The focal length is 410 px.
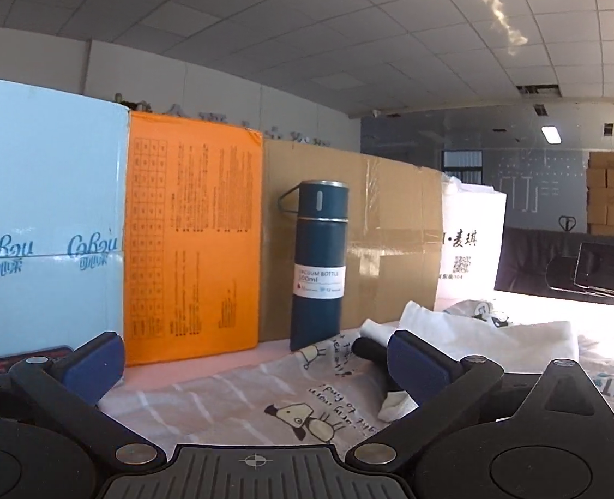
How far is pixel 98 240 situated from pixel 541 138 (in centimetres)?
616.2

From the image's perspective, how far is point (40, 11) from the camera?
8.310 ft

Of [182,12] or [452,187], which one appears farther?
[182,12]

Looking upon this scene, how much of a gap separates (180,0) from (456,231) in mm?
3083

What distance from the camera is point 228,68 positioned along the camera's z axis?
442.5 cm

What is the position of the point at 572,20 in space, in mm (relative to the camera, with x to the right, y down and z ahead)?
(2302, -1843, 2466)

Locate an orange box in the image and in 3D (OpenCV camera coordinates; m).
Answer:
(193,236), at (-0.130, -0.015, 0.456)

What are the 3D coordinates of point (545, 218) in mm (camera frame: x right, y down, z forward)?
(3421, -407, 5087)

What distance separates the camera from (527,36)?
295.0cm

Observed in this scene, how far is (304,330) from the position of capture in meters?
0.51

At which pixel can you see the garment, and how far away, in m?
(501, 335), 0.455 m

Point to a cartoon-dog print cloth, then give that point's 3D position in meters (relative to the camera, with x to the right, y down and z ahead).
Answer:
(309, 416), at (0.004, 0.130, 0.300)

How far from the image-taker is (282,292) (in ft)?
1.79

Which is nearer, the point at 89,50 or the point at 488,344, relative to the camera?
the point at 488,344

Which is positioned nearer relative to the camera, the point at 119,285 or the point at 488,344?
the point at 119,285

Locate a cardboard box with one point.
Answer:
(392, 231)

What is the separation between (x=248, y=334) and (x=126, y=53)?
4188 millimetres

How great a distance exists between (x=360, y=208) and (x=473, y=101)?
5323 millimetres

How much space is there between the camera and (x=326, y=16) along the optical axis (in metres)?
3.14

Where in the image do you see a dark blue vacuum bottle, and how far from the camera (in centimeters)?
(318, 264), 49.9 centimeters

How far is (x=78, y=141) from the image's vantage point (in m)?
0.30

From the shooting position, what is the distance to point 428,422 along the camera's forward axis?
0.07m
